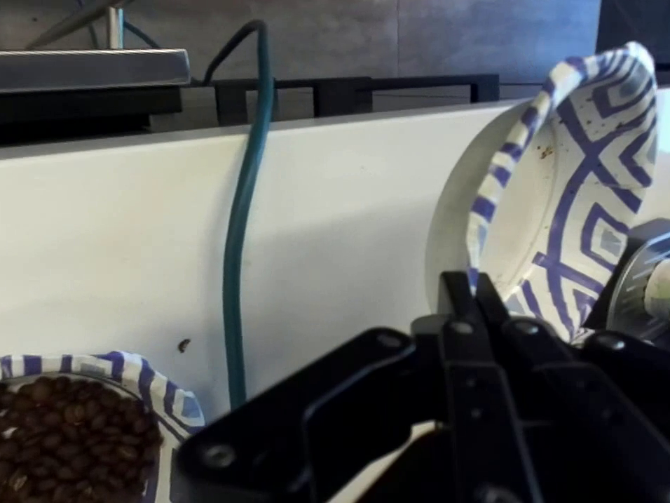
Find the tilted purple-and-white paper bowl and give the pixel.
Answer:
(564, 179)

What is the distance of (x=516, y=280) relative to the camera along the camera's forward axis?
0.223 metres

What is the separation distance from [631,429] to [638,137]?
0.495 feet

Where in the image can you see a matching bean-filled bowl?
(151, 389)

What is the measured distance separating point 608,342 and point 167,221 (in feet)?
0.668

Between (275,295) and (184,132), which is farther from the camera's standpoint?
(275,295)

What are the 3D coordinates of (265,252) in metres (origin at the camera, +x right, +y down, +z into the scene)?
(-0.038, 0.000, 0.288)

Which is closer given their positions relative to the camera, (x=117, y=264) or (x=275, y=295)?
(x=117, y=264)

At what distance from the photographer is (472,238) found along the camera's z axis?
155 millimetres

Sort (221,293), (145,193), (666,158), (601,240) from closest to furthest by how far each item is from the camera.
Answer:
1. (601,240)
2. (145,193)
3. (221,293)
4. (666,158)

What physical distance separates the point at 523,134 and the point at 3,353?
23.0 cm

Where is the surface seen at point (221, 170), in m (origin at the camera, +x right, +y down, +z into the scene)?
(-0.056, -0.041, 0.263)

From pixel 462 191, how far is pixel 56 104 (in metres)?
0.208

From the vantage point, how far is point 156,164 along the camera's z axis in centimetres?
24.6

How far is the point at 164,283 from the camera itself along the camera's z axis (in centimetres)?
26.2

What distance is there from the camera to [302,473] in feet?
0.285

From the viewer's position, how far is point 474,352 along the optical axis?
115 mm

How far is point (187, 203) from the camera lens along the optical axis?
0.258 meters

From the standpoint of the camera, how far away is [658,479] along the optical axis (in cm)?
7.0
